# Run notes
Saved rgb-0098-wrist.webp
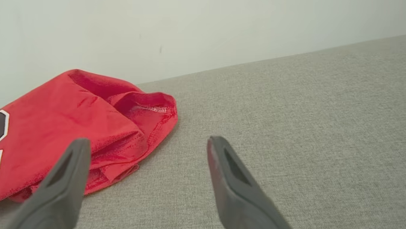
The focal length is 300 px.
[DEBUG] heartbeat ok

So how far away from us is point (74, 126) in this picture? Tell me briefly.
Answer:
26 centimetres from the camera.
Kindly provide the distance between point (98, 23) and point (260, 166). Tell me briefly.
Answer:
Looks like 48 centimetres.
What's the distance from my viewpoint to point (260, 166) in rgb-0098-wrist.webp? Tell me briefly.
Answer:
Approximately 24 centimetres.
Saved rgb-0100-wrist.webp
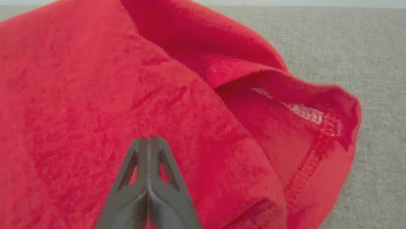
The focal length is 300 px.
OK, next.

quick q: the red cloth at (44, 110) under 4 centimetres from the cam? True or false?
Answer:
False.
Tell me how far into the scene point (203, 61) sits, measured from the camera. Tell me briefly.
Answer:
Close to 14 centimetres.
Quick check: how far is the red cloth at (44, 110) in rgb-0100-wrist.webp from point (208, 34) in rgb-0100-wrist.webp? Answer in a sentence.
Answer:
The distance is about 8 centimetres.
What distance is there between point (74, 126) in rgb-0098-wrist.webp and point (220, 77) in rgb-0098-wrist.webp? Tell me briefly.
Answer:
Approximately 22 centimetres.
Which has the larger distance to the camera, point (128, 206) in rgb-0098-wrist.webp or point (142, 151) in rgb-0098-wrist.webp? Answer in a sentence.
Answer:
Point (142, 151) in rgb-0098-wrist.webp is further.
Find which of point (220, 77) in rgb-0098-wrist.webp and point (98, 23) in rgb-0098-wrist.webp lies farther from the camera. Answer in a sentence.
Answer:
It's point (98, 23) in rgb-0098-wrist.webp.
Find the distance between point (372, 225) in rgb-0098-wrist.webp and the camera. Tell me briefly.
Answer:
18 centimetres, roughly.
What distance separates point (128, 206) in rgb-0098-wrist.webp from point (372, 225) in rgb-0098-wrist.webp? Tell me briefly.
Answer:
Looks like 16 centimetres.
